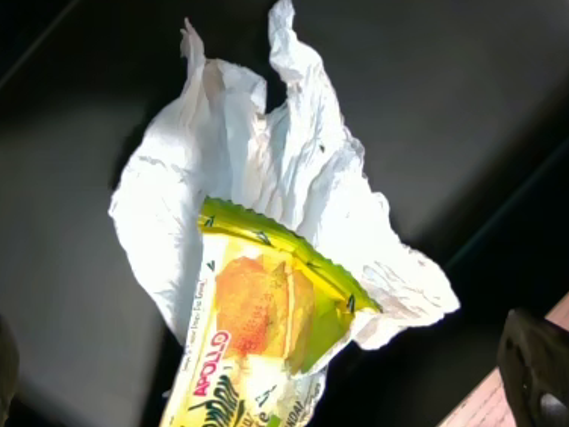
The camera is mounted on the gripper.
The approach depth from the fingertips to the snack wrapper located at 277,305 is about 4 cm.
